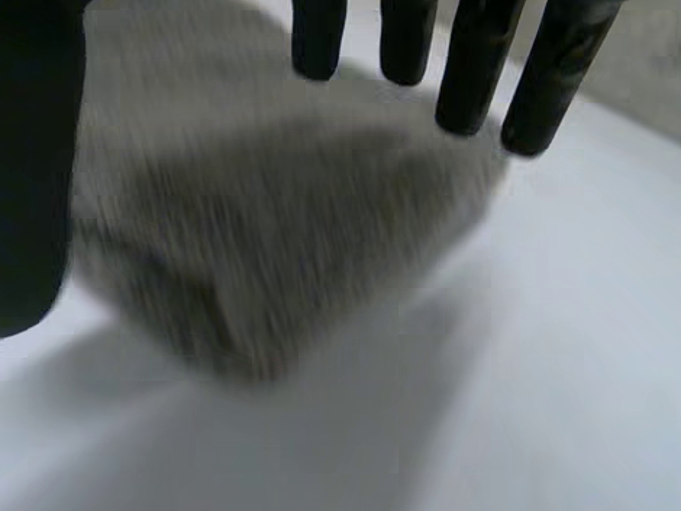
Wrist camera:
how far away is point (633,265) from the camera in this shot
Answer: Looks like 412 millimeters.
i need the depth for point (628,18)
Answer: 583 millimeters.
What's the distance to point (673,77) from the camera position?
Answer: It's 581 millimeters away.
What's the depth to point (626,28)?
Answer: It's roughly 587 millimeters from the lens.
